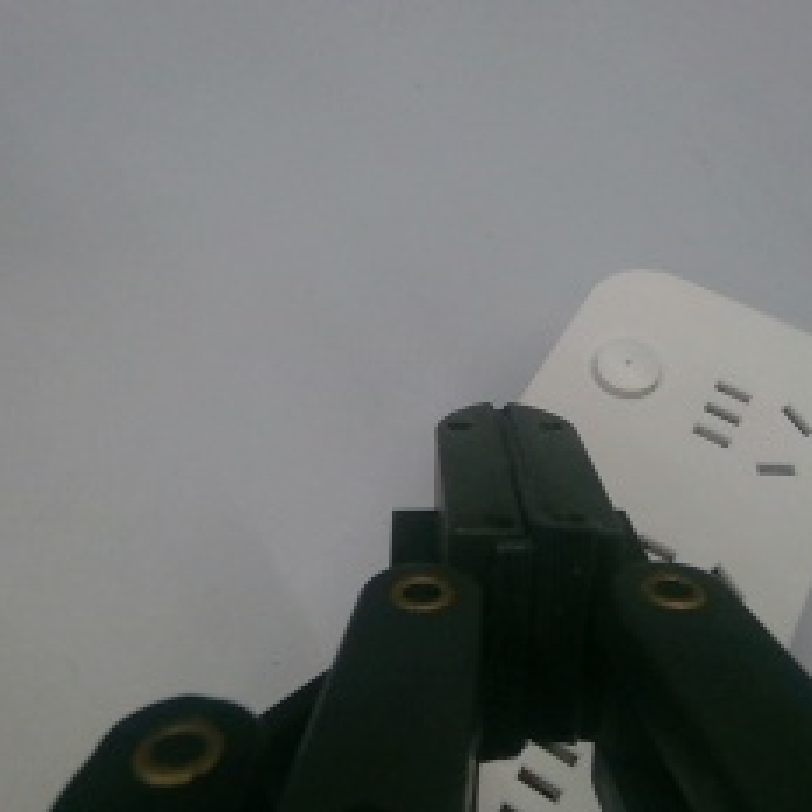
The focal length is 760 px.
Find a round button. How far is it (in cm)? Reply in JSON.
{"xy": [624, 362], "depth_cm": 16.9}
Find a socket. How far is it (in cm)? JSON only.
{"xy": [719, 407], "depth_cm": 16.5}
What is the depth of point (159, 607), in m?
0.17
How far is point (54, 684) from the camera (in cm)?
16.5
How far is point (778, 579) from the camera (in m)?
0.14
